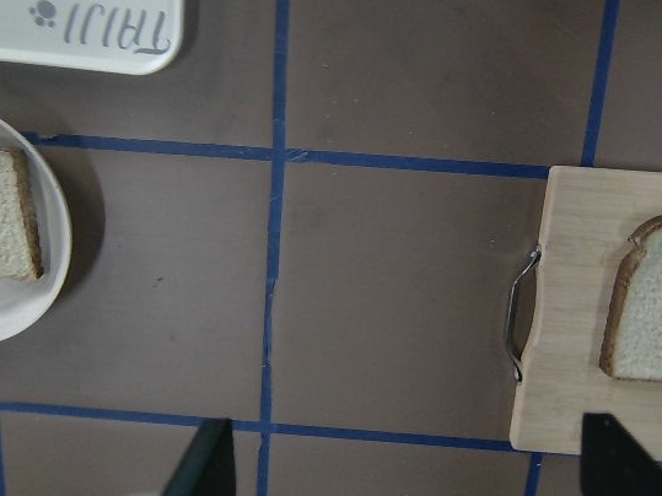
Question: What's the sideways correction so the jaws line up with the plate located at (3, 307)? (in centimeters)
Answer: left by 31.2

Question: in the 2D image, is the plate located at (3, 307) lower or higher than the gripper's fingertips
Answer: higher

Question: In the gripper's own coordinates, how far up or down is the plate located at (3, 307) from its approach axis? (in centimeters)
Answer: down by 4.2

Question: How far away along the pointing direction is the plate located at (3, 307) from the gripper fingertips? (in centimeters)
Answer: 31.1

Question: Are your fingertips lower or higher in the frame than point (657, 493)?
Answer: higher

